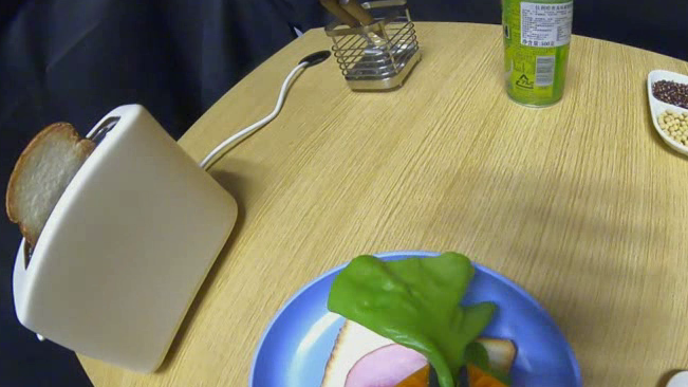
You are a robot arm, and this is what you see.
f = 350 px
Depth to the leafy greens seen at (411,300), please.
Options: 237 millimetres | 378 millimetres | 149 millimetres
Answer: 149 millimetres
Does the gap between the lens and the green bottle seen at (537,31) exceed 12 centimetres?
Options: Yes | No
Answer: Yes
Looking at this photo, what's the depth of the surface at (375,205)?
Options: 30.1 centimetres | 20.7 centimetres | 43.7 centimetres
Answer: 30.1 centimetres
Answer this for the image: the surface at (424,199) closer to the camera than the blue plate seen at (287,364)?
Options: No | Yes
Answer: No
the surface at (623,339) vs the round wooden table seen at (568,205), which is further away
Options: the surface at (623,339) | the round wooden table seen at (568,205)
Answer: the round wooden table seen at (568,205)
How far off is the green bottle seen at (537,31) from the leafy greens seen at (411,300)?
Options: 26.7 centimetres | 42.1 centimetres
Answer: 26.7 centimetres
